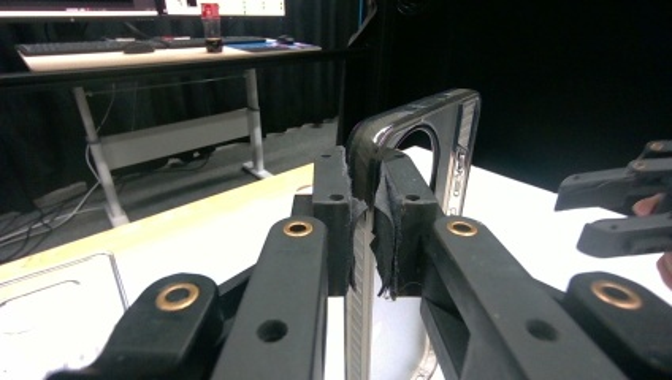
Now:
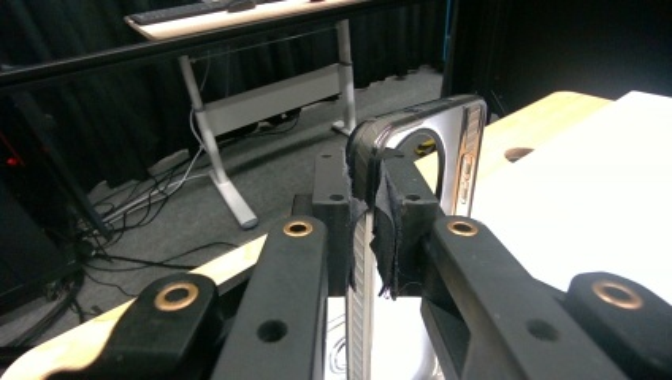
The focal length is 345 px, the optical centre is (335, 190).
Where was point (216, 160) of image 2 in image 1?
[110, 194]
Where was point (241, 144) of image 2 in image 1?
[147, 179]
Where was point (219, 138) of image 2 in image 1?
[120, 172]
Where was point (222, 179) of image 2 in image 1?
[117, 213]
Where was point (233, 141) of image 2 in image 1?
[139, 176]
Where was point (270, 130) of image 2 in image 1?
[180, 167]
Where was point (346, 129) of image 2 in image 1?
[254, 169]
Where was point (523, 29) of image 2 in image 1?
[401, 91]
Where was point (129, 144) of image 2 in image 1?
[12, 173]
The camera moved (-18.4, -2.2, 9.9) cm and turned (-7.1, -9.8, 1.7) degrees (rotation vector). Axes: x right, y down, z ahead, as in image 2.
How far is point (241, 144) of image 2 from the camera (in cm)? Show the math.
Match in image 1: (147, 179)
Lens distortion: small
Without the rotation = (147, 179) rotated by (7.1, 9.8, -1.7) degrees = (215, 143)
Parallax in x = 215 - 241 = -26 px
Pixels from centre = 215 - 335 = -120 px
Depth = (focal length * move right - pixels from centre * move ahead) / parallax = (345 * (-18.4) - (-120) * 9.9) / (-26) = (-6348 - (-1188)) / (-26) = -5160 / (-26) = 198.5 cm
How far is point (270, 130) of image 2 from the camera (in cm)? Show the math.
Match in image 1: (180, 167)
Lens distortion: small
Without the rotation = (180, 167) rotated by (7.1, 9.8, -1.7) degrees = (244, 130)
Parallax in x = 244 - 270 = -26 px
Pixels from centre = 244 - 335 = -91 px
Depth = (focal length * move right - pixels from centre * move ahead) / parallax = (345 * (-18.4) - (-91) * 9.9) / (-26) = (-6348 - (-900.9)) / (-26) = -5447.1 / (-26) = 209.5 cm
